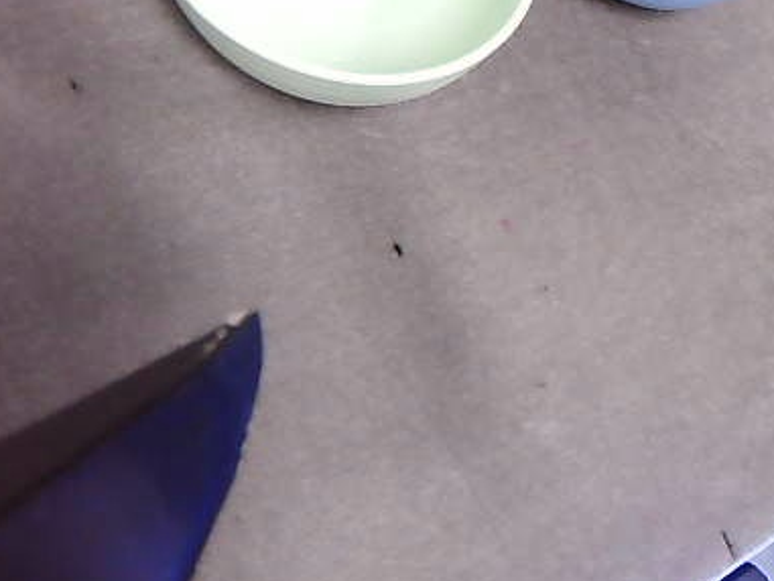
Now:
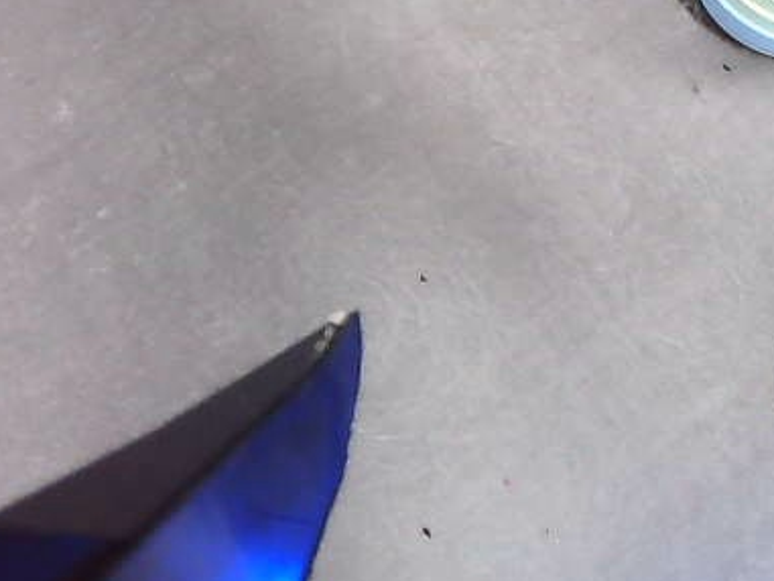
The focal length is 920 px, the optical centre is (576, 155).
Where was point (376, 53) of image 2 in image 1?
out of view
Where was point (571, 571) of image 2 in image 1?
[568, 341]
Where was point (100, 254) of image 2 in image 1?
out of view
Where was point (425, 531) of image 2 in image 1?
on the gripper
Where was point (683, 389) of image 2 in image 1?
[719, 187]
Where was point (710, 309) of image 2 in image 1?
[757, 118]
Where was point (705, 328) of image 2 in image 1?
[750, 135]
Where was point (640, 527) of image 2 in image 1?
on the gripper
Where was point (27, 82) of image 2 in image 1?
out of view
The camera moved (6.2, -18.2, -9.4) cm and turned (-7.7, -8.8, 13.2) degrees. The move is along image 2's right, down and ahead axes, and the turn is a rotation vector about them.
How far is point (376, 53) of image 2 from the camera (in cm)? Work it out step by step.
In image 1: out of view, so can't triangulate
Depth ≈ 52.6 cm
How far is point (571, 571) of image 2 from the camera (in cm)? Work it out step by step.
In image 1: (568, 341)
Lens distortion: small
With the camera's turn undone = (568, 341) rotated by (7.7, 8.8, -13.2) degrees = (737, 198)
Parallax in y = 198 - 571 = -373 px
Pixels from centre = 198 - 155 = 43 px
Depth = (focal length · move down - pixels from centre · move ahead) / parallax = (920 · (-18.2) - 43 · (-9.4)) / (-373) = (-16744 - (-404.2)) / (-373) = -16339.8 / (-373) = 43.8 cm
